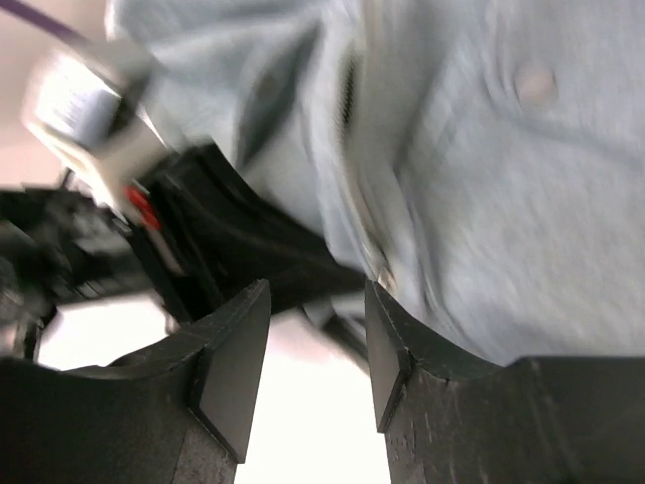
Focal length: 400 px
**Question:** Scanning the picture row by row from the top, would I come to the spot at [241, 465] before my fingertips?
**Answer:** No

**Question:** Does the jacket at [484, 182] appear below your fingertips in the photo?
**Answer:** No

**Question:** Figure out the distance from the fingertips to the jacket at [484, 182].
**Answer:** Approximately 4.4 inches

